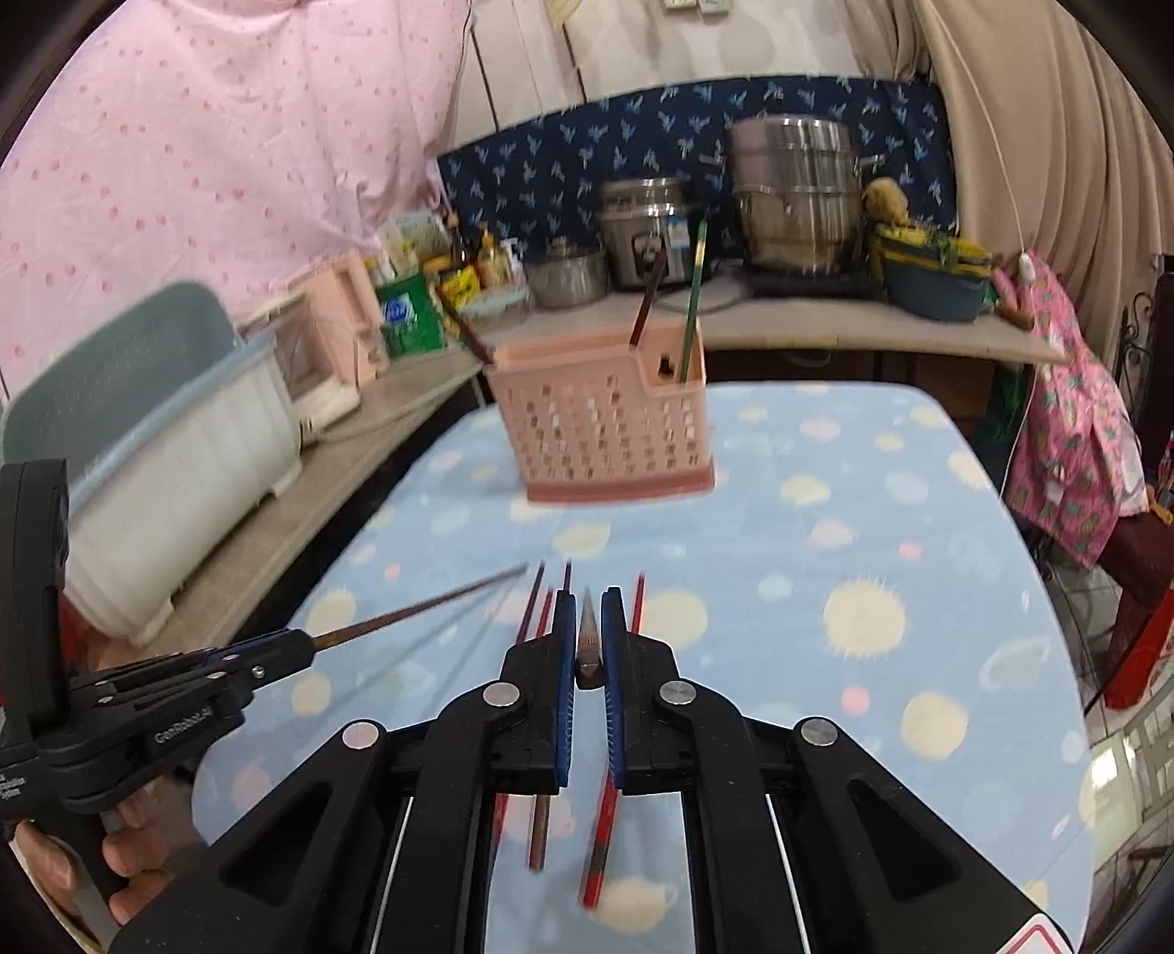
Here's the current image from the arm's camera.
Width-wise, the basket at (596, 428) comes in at 179 millimeters.
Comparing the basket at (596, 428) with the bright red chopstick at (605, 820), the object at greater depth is the basket.
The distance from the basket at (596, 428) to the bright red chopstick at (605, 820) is 302 millimeters.
